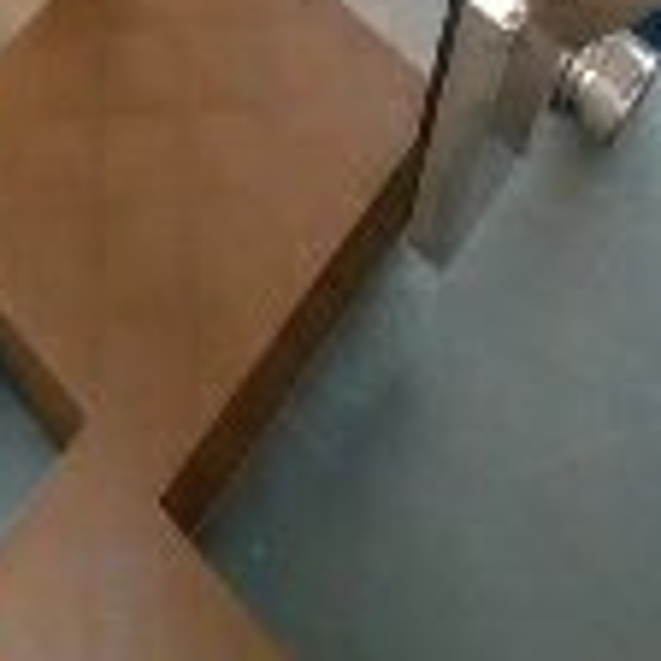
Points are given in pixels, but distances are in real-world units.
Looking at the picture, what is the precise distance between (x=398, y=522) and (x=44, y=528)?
0.063 meters

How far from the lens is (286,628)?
154 millimetres

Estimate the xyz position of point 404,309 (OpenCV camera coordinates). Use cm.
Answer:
(1.3, -0.3, 17.5)

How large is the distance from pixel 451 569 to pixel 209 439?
48 mm

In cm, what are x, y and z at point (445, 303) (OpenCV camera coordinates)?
(2.1, -0.4, 17.7)

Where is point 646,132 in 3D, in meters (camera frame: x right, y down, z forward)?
(0.063, -0.031, 0.196)

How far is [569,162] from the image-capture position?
0.627 feet

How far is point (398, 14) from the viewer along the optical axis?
198mm

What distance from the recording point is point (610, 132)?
0.624 feet

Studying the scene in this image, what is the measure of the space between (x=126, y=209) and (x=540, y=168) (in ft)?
0.290

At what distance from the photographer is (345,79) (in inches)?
6.04

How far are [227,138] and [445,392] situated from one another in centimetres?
5.4

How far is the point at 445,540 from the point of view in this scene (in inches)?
6.39

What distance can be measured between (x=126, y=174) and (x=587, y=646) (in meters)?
0.093

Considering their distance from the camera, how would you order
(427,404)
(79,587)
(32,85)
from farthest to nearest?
(427,404) > (32,85) > (79,587)

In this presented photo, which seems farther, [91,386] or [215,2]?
[215,2]

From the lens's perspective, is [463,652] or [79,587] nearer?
[79,587]

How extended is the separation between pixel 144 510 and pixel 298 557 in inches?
1.53

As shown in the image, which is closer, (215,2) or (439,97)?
(439,97)

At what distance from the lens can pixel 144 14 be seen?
153mm

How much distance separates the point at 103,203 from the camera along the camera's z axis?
5.51 inches

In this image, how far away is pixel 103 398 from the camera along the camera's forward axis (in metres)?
0.130

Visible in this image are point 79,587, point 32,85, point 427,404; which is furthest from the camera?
point 427,404
